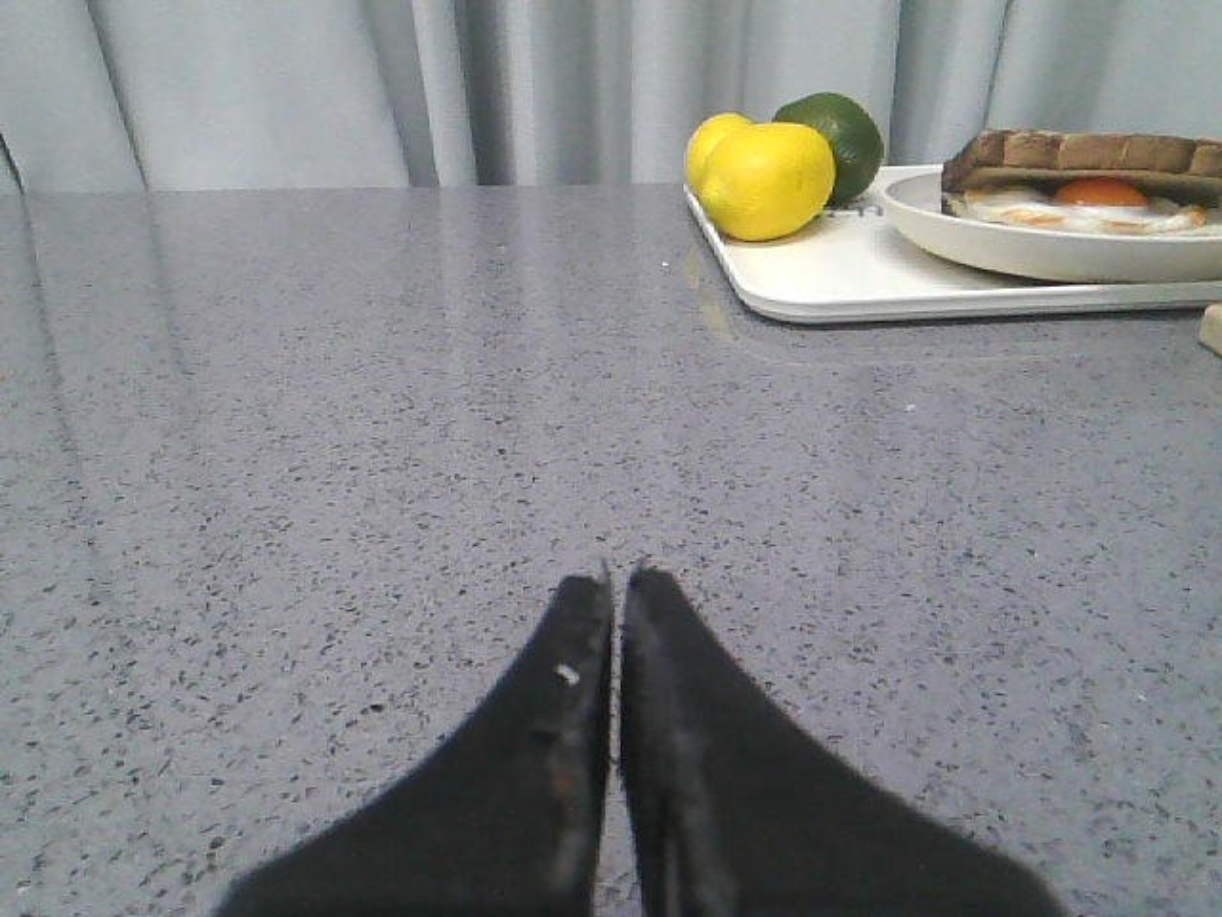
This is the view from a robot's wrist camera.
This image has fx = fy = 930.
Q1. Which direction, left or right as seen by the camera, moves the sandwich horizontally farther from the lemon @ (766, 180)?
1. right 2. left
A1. 1.

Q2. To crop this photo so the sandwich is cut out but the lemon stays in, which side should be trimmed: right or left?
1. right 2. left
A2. 1.

